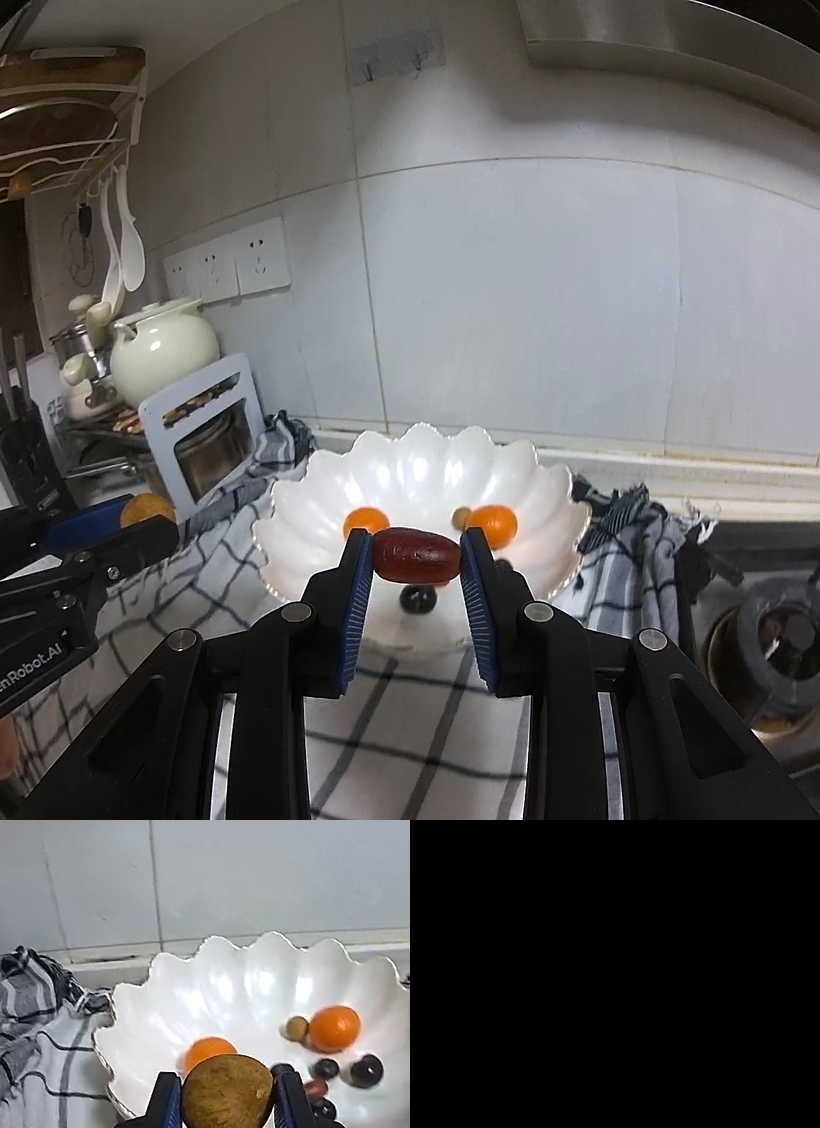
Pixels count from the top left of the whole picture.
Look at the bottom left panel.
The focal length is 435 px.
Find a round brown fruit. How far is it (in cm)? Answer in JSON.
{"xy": [226, 1098], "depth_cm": 11.0}
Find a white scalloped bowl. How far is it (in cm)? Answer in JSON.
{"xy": [233, 988], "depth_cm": 43.4}
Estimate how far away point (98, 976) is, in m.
0.458
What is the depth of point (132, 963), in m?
0.462
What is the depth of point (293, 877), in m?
0.443
